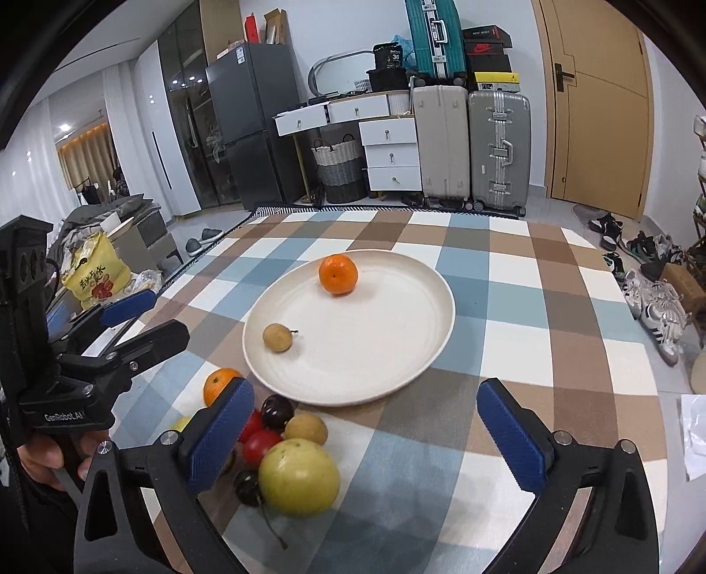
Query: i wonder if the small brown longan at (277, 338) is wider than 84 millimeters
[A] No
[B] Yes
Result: [A]
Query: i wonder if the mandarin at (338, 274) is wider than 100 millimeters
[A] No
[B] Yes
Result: [A]
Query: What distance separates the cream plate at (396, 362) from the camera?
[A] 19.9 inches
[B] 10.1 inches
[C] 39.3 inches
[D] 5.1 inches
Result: [B]
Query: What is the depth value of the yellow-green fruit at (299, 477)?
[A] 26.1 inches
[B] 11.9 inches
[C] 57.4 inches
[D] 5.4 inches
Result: [D]
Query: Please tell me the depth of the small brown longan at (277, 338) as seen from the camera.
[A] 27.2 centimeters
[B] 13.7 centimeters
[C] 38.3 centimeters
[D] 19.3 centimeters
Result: [A]
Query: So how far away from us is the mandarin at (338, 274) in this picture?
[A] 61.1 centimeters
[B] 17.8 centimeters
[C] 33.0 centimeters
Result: [C]
